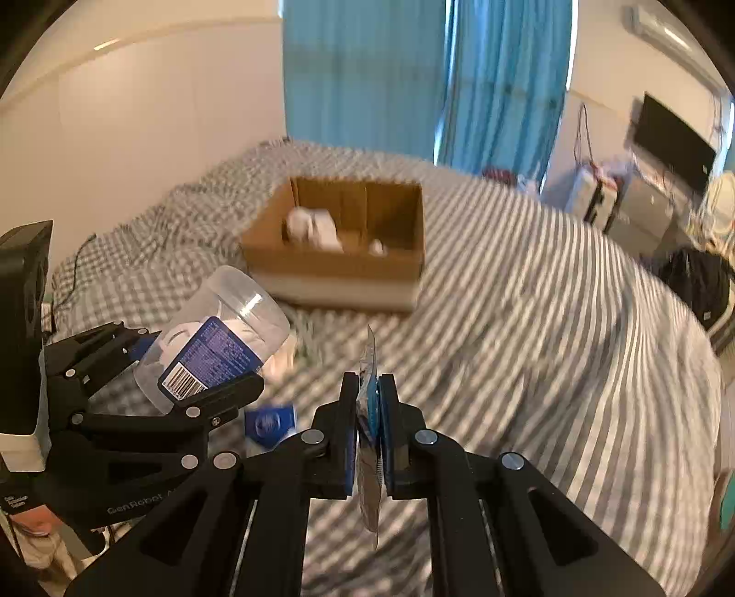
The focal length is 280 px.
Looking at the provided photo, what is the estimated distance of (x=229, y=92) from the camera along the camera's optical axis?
58.5 centimetres

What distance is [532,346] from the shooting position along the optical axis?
0.322 meters

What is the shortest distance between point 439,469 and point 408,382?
24.9cm

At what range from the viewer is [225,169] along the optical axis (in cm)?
65.9

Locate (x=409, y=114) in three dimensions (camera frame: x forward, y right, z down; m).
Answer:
(1.505, 0.269, -1.253)

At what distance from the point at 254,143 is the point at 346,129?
23.15 inches

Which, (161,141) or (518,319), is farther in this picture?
(161,141)

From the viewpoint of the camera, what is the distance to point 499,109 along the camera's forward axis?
1.629m

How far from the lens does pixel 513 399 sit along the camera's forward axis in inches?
10.63

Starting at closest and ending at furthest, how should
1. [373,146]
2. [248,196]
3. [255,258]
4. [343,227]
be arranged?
[255,258]
[343,227]
[248,196]
[373,146]

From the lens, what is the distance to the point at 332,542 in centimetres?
19.0

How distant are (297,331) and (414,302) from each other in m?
0.150

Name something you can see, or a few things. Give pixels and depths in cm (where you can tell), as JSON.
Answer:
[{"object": "tissue packet", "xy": [271, 425]}, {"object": "blister pack", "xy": [370, 413], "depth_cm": 9.8}]

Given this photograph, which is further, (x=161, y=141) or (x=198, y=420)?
(x=161, y=141)

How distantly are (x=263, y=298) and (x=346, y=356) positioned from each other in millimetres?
188

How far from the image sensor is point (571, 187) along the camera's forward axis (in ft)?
5.211

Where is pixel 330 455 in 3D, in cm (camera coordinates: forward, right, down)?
(7.4, -1.1, 4.3)

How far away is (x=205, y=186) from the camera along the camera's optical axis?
60.4 cm
